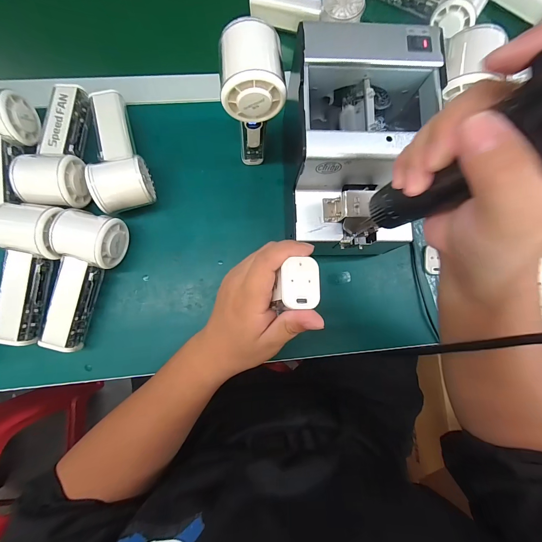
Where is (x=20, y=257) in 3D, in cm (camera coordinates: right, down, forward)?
(-26.2, -1.4, 29.7)

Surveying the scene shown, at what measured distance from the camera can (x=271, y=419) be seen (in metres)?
0.348

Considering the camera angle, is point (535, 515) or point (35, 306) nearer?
point (535, 515)

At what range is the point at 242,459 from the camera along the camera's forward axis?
0.270 metres

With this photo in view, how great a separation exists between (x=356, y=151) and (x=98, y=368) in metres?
0.367

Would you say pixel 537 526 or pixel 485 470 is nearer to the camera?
pixel 537 526

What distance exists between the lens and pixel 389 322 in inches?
14.10

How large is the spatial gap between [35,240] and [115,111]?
177mm

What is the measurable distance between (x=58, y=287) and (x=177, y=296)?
127 mm

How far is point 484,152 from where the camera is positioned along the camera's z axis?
0.116 metres

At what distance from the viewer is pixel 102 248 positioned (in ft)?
0.999

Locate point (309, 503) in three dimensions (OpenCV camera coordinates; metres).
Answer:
(0.031, 0.182, 0.222)

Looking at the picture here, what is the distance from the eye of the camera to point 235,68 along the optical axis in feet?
0.798

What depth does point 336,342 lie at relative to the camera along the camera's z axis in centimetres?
36.3

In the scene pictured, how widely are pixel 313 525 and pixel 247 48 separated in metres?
0.378

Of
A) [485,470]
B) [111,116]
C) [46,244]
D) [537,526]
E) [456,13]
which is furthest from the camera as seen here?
[456,13]

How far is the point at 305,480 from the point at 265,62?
1.187 feet

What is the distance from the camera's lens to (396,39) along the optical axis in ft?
0.801

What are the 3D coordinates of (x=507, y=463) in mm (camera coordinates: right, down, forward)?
(187, 152, 223)

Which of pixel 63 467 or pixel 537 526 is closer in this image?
pixel 537 526

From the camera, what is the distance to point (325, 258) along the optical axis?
1.236 ft

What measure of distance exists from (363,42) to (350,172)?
0.108 m

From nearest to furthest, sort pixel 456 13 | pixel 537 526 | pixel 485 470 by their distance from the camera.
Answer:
pixel 537 526
pixel 485 470
pixel 456 13
